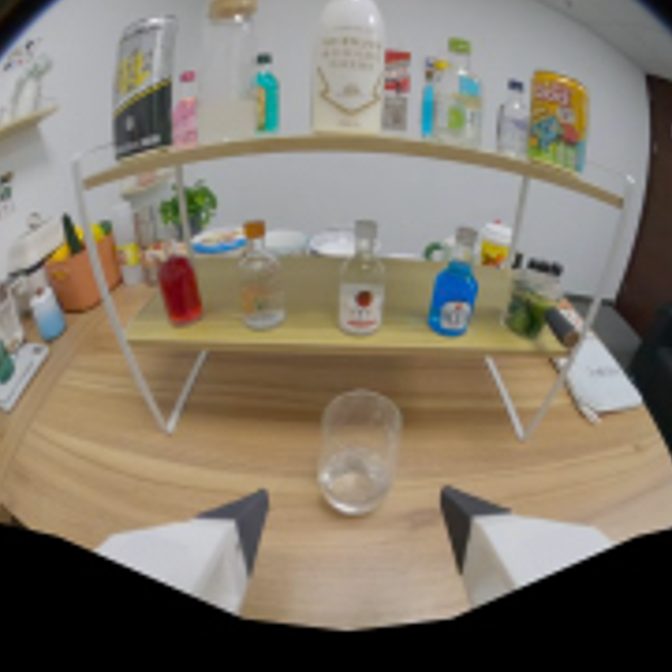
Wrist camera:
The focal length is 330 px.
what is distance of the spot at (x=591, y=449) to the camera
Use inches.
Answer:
Around 13.5 inches.
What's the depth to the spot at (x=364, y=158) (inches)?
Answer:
Around 69.0 inches.
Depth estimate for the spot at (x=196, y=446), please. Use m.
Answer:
Around 0.369 meters.
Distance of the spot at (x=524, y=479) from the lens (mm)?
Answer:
Around 324 millimeters.
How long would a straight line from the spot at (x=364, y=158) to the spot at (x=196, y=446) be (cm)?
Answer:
Around 186.7 centimeters.
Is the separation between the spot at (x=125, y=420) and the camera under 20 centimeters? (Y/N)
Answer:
N.
